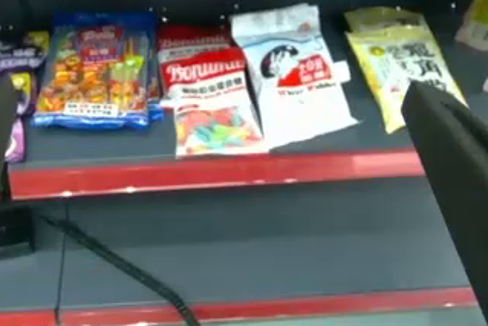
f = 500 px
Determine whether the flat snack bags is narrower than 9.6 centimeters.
No.
